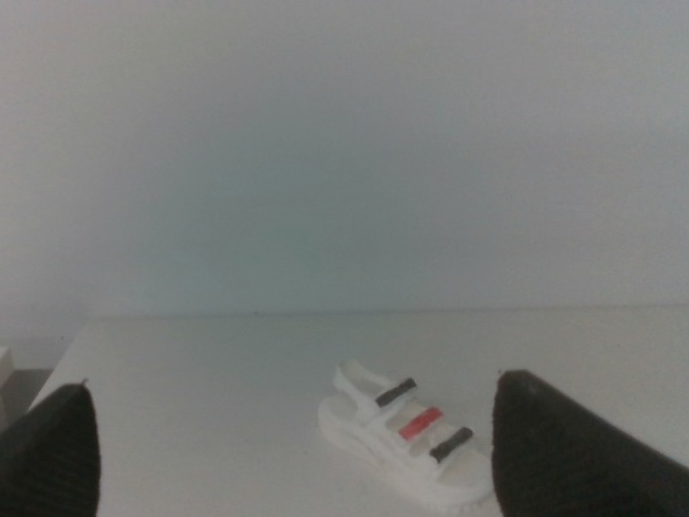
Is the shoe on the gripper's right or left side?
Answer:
Right.
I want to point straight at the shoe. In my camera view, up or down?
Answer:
Down.
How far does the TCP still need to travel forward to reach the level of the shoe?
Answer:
About 22.4 cm.
